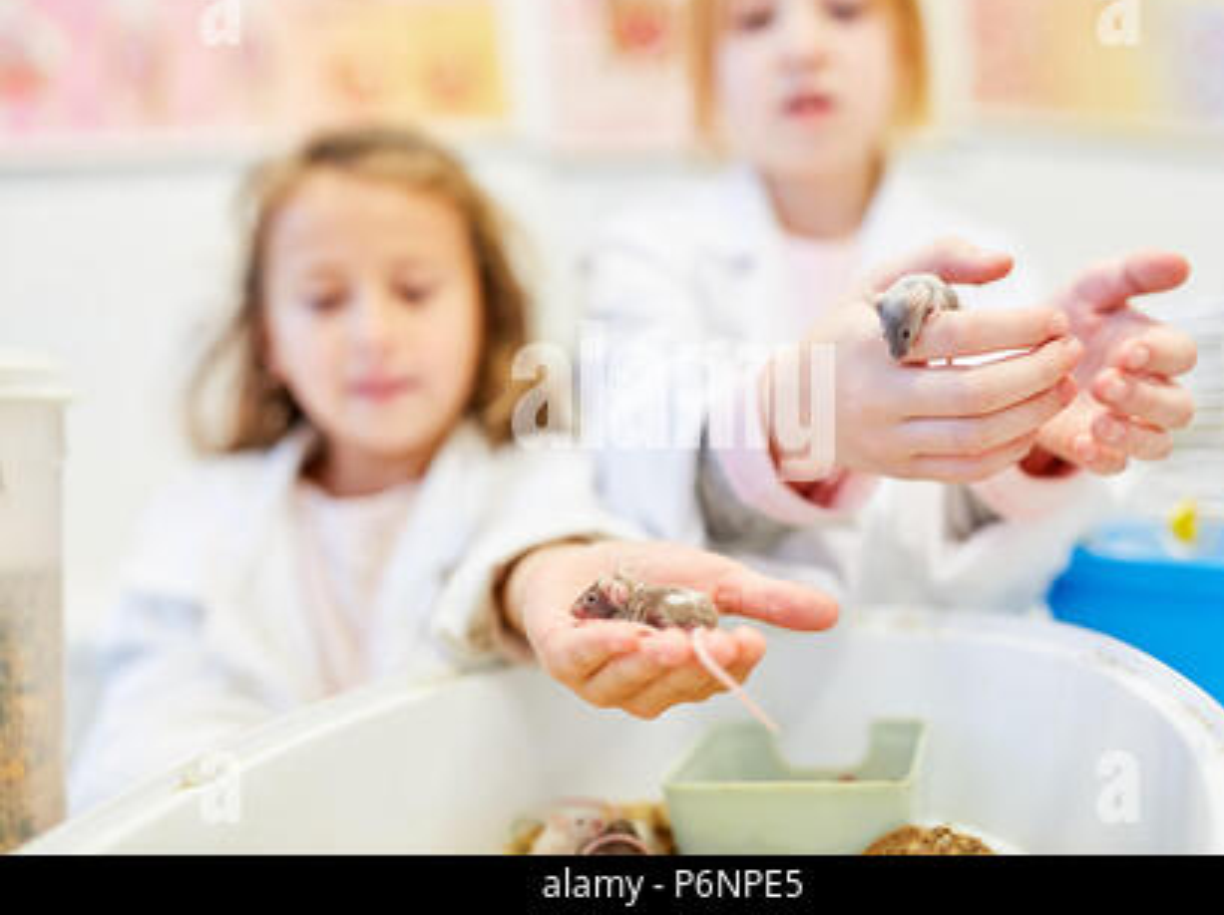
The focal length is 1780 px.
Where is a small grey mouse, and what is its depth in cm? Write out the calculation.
Location: (665, 617)
Opposite edges: (597, 581), (776, 728)
Size in pixels = √((776 - 597)² + (728 - 581)²) = 232 px
Physical size ≈ 8.8 cm
Distance from the camera = focal length · physical size / size in pixels = 1780 · 8.8 / 232 = 67.5 cm
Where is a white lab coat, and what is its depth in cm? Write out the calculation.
Location: (252, 611)
Opposite edges: (103, 683), (588, 467)
Size in pixels = √((588 - 103)² + (683 - 467)²) = 531 px
Physical size ≈ 32.0 cm
Distance from the camera = focal length · physical size / size in pixels = 1780 · 32.0 / 531 = 107.3 cm
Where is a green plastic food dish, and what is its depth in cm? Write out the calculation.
Location: (791, 796)
Opposite edges: (665, 802), (917, 781)
Size in pixels = √((917 - 665)² + (802 - 781)²) = 253 px
Physical size ≈ 10.7 cm
Distance from the camera = focal length · physical size / size in pixels = 1780 · 10.7 / 253 = 75.3 cm
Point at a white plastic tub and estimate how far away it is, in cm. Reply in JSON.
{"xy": [531, 749], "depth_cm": 85.0}
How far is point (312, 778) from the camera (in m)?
0.756
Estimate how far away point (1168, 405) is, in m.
0.737
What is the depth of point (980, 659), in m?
0.845
